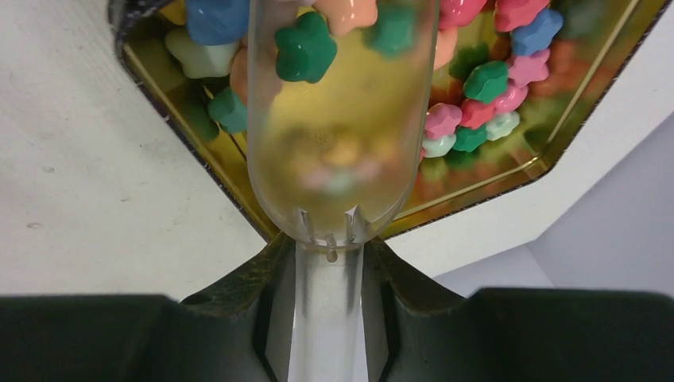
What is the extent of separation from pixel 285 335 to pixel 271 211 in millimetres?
45

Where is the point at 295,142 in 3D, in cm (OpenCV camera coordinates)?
(-1.3, -1.6, 11.7)

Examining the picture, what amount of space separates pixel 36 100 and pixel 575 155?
427mm

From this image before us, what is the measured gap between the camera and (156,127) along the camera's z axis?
15.5 cm

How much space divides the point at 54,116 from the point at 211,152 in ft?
0.24

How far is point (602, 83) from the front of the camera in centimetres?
16.0

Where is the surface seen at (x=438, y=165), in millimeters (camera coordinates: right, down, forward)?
(71, -17, 236)

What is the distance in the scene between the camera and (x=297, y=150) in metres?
0.12

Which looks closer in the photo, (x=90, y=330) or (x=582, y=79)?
(x=90, y=330)

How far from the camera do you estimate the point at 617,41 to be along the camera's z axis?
144mm

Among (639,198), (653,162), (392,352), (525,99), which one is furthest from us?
(639,198)

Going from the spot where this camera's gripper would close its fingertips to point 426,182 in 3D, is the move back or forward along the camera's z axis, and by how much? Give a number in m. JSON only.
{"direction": "forward", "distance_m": 0.082}

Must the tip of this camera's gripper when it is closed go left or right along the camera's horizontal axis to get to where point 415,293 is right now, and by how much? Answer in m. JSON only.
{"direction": "right", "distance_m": 0.021}

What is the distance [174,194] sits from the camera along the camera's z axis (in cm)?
19.5

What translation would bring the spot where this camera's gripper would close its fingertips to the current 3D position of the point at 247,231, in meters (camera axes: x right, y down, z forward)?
(-0.061, 0.012, 0.105)

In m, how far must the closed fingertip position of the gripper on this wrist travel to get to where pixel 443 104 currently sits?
0.10

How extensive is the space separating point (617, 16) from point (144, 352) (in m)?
0.19

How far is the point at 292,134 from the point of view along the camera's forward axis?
11.7cm

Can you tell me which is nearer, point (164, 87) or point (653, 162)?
point (164, 87)

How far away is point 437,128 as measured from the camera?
0.20m

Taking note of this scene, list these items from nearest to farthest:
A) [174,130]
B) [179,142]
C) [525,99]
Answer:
[174,130]
[179,142]
[525,99]

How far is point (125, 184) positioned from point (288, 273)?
0.12 m

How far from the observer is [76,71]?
0.405 ft

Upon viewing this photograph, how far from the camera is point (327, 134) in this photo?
0.12 m

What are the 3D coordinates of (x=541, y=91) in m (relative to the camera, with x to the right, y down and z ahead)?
(0.119, -0.057, 0.197)

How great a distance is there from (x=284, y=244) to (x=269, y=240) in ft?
0.15

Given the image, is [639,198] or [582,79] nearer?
[582,79]
